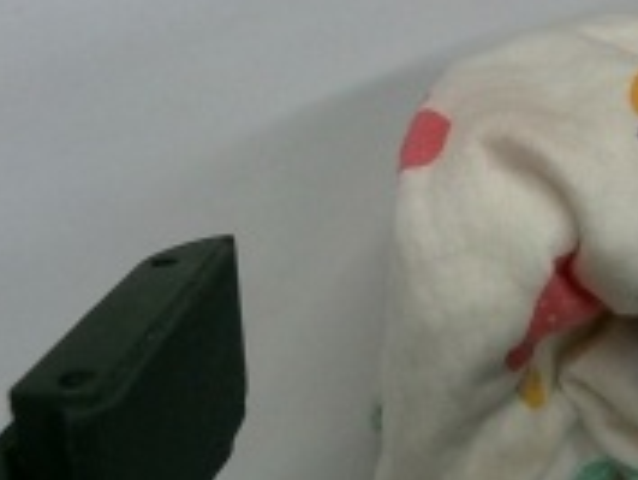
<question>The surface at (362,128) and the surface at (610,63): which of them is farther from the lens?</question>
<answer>the surface at (362,128)</answer>
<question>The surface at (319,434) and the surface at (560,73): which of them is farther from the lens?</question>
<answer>the surface at (319,434)</answer>
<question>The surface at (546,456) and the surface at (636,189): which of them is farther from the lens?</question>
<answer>the surface at (546,456)</answer>
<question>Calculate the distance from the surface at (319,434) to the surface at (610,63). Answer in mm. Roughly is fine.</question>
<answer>106 mm</answer>
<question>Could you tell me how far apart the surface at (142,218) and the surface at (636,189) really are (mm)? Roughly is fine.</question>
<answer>127 mm</answer>
